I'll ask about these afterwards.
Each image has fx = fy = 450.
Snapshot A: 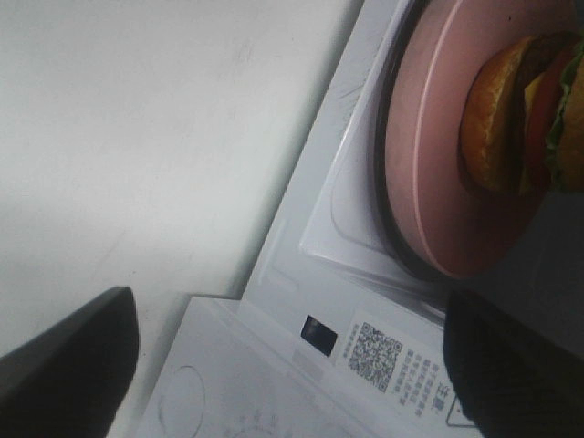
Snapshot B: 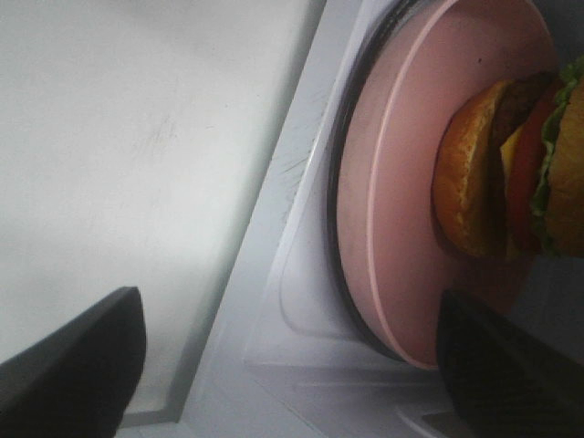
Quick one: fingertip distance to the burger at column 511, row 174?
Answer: Around 16.7 centimeters.
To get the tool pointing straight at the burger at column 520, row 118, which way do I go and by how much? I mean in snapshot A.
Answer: Right 14.8 centimeters / up 1.8 centimeters.
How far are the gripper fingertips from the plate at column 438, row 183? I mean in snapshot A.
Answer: Around 22.1 centimeters.
